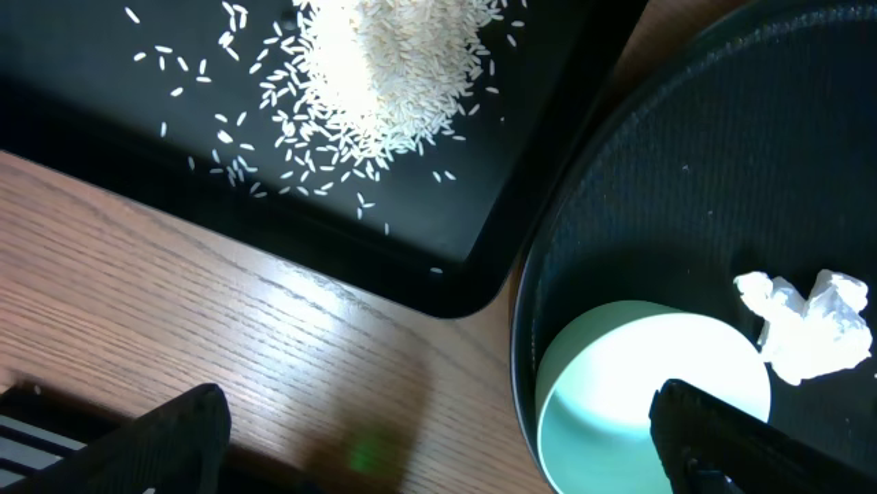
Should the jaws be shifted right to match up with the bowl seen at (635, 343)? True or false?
True.
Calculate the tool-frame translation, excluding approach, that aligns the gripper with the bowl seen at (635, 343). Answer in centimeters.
Right: 11.1 centimeters / down: 8.9 centimeters.
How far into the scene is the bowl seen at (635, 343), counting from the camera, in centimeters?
25.4 centimeters.
